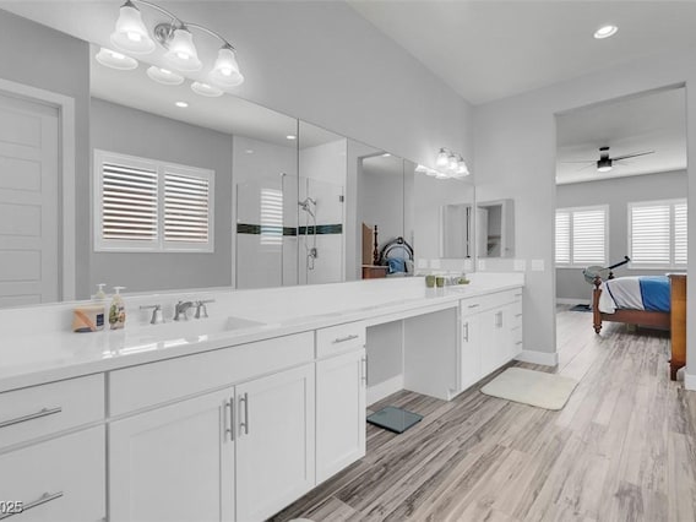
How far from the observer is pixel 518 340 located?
12.8 ft

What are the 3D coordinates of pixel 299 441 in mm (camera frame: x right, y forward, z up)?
(-205, 1573, -763)

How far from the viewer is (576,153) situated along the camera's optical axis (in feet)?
20.8

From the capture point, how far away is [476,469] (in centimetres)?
197

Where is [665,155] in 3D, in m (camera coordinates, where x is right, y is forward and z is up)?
(5.38, 6.35, 1.80)

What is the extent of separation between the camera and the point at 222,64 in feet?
5.76

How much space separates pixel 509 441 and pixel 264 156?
7.32ft

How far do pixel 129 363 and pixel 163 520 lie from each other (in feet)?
1.74

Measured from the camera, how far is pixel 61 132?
1.41 meters

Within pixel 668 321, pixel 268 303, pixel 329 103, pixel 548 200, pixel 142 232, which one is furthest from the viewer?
pixel 668 321

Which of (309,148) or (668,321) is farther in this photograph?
(668,321)

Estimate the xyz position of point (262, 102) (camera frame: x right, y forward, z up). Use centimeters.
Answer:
(-47, 207, 88)

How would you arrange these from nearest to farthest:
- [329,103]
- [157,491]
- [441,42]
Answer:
[157,491] → [329,103] → [441,42]

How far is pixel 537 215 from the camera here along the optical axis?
3984 mm

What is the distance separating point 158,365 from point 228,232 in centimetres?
90

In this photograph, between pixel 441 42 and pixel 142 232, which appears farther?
pixel 441 42

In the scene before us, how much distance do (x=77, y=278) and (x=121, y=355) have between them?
59cm

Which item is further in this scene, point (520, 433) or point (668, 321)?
point (668, 321)

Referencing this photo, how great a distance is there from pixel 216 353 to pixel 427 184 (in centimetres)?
276

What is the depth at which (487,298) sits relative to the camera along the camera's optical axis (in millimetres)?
3252

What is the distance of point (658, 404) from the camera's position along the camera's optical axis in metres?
2.86

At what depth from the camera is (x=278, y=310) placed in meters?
2.09

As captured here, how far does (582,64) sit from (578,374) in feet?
9.70
